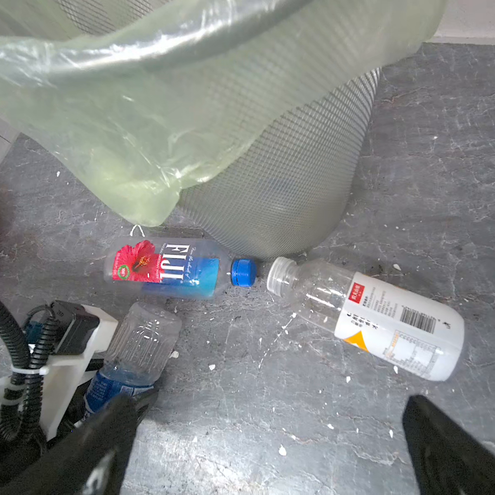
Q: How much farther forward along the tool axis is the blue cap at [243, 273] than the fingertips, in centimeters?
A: The forward offset of the blue cap at [243, 273] from the gripper's fingertips along the approach axis is 20.3 cm.
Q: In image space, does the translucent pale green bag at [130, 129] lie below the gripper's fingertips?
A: No.
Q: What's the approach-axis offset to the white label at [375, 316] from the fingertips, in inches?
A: To be level with the white label at [375, 316], the gripper must still advance 5.4 in.
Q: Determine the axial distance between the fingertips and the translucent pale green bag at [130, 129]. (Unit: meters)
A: The approach depth from the fingertips to the translucent pale green bag at [130, 129] is about 0.058 m.
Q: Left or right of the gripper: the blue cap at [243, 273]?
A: The side of the gripper that the blue cap at [243, 273] is on is the left.
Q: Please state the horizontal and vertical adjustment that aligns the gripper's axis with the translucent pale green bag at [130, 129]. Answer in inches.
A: Aligning the claw with the translucent pale green bag at [130, 129] in gripper coordinates takes 2.3 in to the left and 3.1 in up.
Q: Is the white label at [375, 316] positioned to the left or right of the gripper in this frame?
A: Relative to the gripper, the white label at [375, 316] is on the right.
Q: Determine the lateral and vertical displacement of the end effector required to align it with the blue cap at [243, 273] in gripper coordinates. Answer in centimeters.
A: In the end effector's frame, pointing the fingers straight at the blue cap at [243, 273] calls for a shift of 3.6 cm to the left and 7.5 cm down.
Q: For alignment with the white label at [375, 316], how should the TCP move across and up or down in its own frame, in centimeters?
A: To line the gripper up with the white label at [375, 316] in its own frame, it should move 9.0 cm to the right and 7.6 cm down.
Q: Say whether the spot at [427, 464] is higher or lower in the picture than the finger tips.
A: In the picture, the spot at [427, 464] appears lower than the finger tips.
